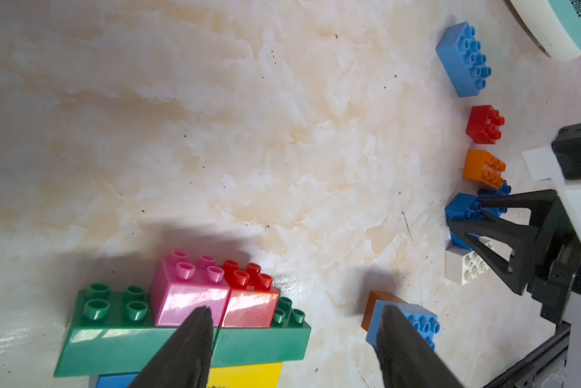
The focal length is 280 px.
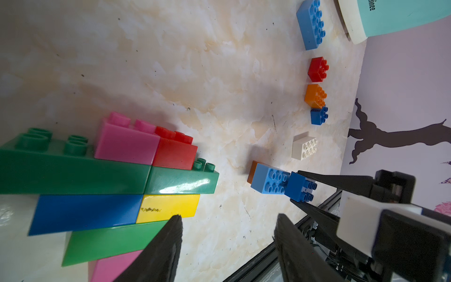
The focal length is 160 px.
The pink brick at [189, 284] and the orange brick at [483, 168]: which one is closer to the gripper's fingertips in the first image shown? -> The pink brick
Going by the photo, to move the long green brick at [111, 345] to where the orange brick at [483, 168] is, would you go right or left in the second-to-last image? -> Right
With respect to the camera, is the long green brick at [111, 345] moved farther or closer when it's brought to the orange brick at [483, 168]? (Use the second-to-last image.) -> Farther
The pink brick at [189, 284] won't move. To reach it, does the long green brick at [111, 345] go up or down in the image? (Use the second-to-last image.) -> Up
